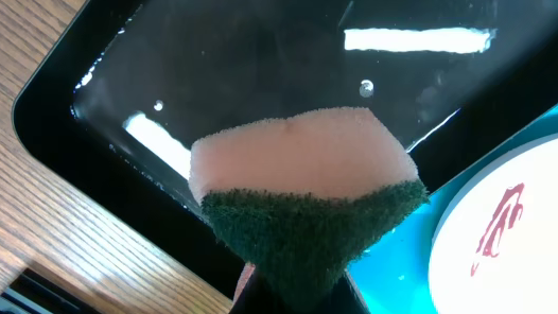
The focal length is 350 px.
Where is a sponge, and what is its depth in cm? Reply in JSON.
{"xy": [307, 186], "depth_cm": 6.8}
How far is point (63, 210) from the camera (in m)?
0.245
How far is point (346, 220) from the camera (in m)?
0.066
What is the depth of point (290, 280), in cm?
6.7
